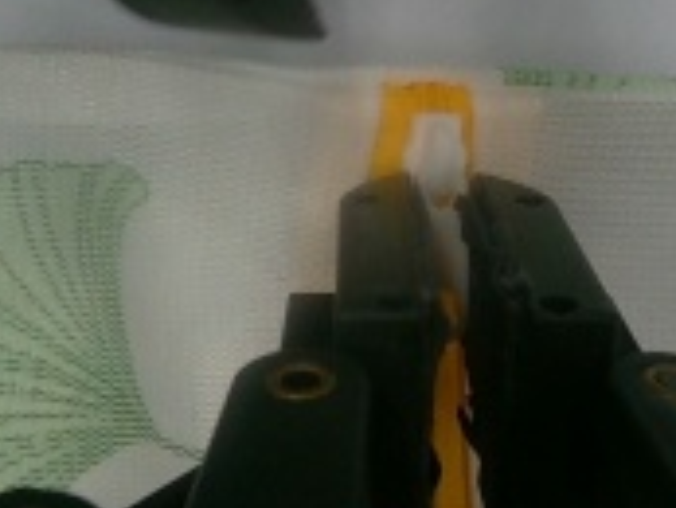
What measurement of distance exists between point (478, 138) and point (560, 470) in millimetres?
49

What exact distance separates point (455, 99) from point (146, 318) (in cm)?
5.2

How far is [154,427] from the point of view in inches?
4.61

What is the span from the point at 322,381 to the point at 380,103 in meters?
0.05

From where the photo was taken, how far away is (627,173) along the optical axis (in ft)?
0.41

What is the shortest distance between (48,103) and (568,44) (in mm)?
78

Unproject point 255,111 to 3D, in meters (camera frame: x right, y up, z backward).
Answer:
(-0.011, 0.019, -0.113)

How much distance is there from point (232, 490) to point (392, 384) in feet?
0.07

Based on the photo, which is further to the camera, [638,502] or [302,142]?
[302,142]

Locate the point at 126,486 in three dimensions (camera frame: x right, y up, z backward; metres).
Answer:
(-0.028, -0.031, -0.116)

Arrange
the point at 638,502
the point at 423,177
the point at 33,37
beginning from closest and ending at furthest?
the point at 638,502
the point at 423,177
the point at 33,37

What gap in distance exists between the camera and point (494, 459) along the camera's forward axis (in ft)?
0.25

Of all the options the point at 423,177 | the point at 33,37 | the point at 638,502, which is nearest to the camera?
the point at 638,502

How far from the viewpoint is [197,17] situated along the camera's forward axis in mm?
92

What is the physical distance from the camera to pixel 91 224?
12.1 centimetres

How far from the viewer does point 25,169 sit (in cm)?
12.1

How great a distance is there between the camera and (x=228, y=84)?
0.12 m

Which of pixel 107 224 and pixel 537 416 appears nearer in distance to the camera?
pixel 537 416

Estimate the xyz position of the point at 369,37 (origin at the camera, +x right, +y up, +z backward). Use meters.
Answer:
(0.005, 0.033, -0.128)

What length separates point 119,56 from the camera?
123 millimetres

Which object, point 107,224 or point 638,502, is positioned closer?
point 638,502

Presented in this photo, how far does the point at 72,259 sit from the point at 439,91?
0.184 ft

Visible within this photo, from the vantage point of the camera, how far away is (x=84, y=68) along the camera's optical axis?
0.12 meters
